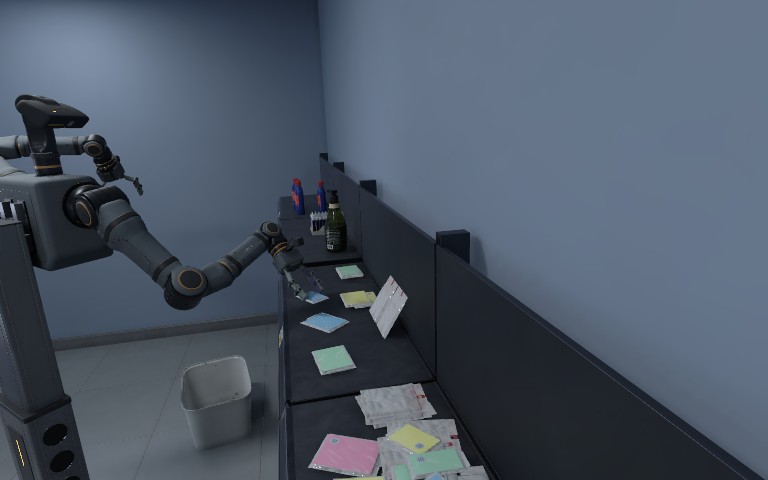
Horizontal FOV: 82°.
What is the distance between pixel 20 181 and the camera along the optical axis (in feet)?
3.713

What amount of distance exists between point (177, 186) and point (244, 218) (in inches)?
21.45

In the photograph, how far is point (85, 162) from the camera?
322.7 centimetres

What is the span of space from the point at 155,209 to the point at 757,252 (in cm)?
368.5

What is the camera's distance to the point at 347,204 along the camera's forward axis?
2117 mm

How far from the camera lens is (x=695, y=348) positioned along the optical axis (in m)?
0.429

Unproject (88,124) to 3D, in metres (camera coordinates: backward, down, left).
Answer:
(-3.173, -0.825, 2.110)

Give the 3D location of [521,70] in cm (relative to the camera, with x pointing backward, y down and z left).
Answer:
(-68.5, -26.1, -21.2)

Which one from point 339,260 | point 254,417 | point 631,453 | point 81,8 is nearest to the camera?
point 631,453

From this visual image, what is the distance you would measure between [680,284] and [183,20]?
3.583 metres

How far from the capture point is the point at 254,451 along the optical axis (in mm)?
2337

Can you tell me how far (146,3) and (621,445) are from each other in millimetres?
3727

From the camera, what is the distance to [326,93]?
3.305 metres

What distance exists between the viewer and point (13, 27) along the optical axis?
2941 millimetres

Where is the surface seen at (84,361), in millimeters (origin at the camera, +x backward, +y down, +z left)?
(-3319, 907, 2236)

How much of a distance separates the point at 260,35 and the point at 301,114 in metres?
0.623

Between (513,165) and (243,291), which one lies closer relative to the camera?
(513,165)

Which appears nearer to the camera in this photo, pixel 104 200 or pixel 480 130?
pixel 480 130

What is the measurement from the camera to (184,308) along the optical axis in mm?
1132

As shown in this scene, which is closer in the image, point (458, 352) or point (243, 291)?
point (458, 352)

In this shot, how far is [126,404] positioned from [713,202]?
322.9cm

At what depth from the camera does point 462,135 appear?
0.928m

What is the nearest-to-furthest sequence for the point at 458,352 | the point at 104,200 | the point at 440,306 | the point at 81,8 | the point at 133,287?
the point at 458,352 < the point at 440,306 < the point at 104,200 < the point at 81,8 < the point at 133,287
